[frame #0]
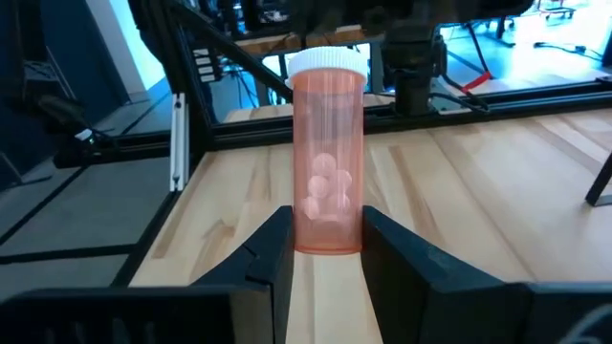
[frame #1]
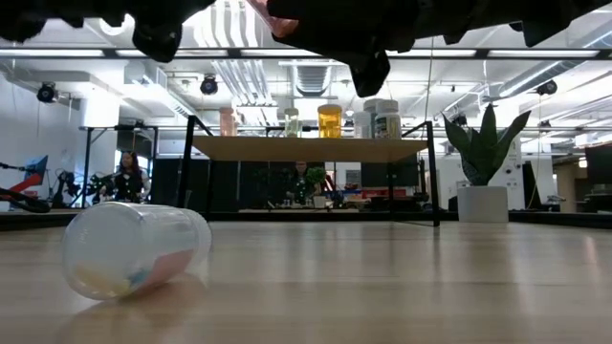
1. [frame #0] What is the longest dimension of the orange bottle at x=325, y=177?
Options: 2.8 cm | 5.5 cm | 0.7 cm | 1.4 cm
5.5 cm
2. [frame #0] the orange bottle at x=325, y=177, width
2.2 cm
